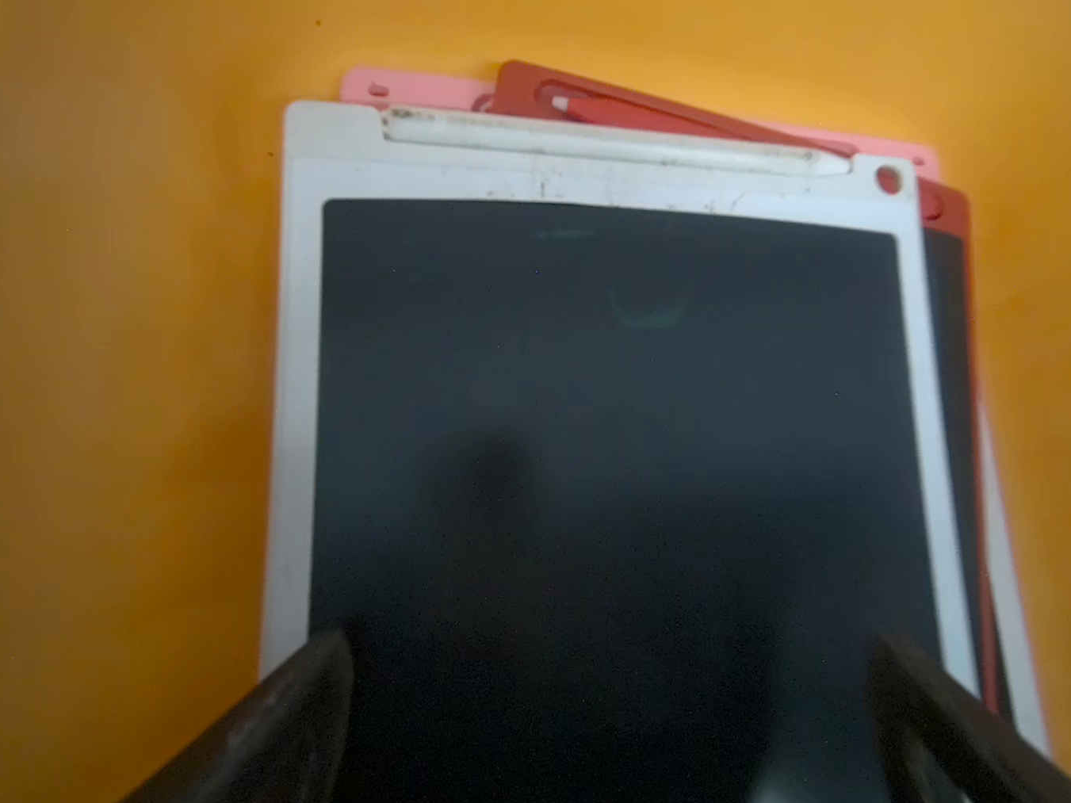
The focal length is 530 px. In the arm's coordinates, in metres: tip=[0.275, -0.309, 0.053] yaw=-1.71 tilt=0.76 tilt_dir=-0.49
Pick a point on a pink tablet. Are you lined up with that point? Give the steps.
Pink tablet: pixel (417, 83)
Spot straight below the gripper: (597, 650)
Gap right in the picture ≈ -0.043 m
Gap up in the picture ≈ 0.128 m
Picture right, in the arm's axes = (cos(yaw), sin(yaw)) = (cos(-1.71), sin(-1.71)) = (-0.139, -0.990)
Picture up, in the arm's axes = (-sin(yaw), cos(yaw)) = (0.990, -0.139)
Move = gap right · picture right + gap up · picture up = -0.043 · (-0.139, -0.990) + 0.128 · (0.990, -0.139) = (0.133, 0.025) m
New position = tip + move = (0.275, -0.309) + (0.133, 0.025) = (0.408, -0.284) m
Length of the move = √(0.133² + 0.025²) = 0.135 m
Lined up (within 0.02 m)? 0.135 ≥ 0.02, so no
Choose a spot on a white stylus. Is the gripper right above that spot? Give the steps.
White stylus: pixel (615, 145)
Spot straight below the gripper: (597, 650)
Gap right in the picture ≈ 0.002 m
Gap up in the picture ≈ 0.100 m
Picture right, in the arm's axes = (cos(yaw), sin(yaw)) = (cos(-1.71), sin(-1.71)) = (-0.139, -0.990)
Picture up, in the arm's axes = (-sin(yaw), cos(yaw)) = (0.990, -0.139)
Move = gap right · picture right + gap up · picture up = 0.002 · (-0.139, -0.990) + 0.100 · (0.990, -0.139) = (0.099, -0.016) m
New position = tip + move = (0.275, -0.309) + (0.099, -0.016) = (0.374, -0.325) m
Length of the move = √(0.099² + (-0.016)²) = 0.100 m
Lined up (within 0.02 m)? 0.100 ≥ 0.02, so no
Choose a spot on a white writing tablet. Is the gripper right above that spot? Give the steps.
White writing tablet: pixel (599, 392)
Spot straight below the gripper: (597, 650)
Gap right in the picture ≈ -0.001 m
Gap up in the picture ≈ 0.047 m
Picture right, in the arm's axes = (cos(yaw), sin(yaw)) = (cos(-1.71), sin(-1.71)) = (-0.139, -0.990)
Picture up, in the arm's axes = (-sin(yaw), cos(yaw)) = (0.990, -0.139)
Move = gap right · picture right + gap up · picture up = -0.001 · (-0.139, -0.990) + 0.047 · (0.990, -0.139) = (0.047, -0.006) m
New position = tip + move = (0.275, -0.309) + (0.047, -0.006) = (0.322, -0.315) m
Length of the move = √(0.047² + (-0.006)²) = 0.047 m
Lined up (within 0.02 m)? 0.047 ≥ 0.02, so no
